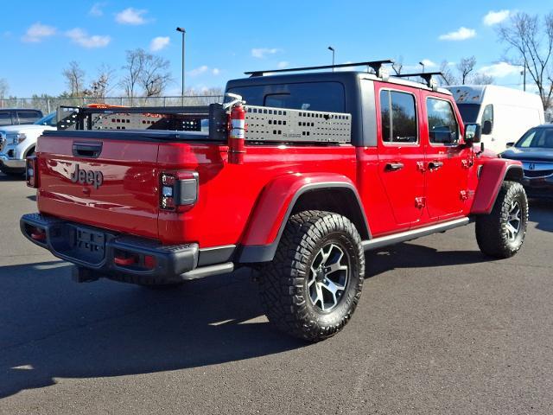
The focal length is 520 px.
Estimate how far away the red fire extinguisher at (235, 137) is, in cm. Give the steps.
Opposite edges: (236, 104), (236, 164)
Real size ≈ 36.3 cm
Apparent size = 164 − 104 = 60 px
Distance from the camera = focal length × real size ÷ apparent size = 520 × 36.3 ÷ 60 = 314.6 cm
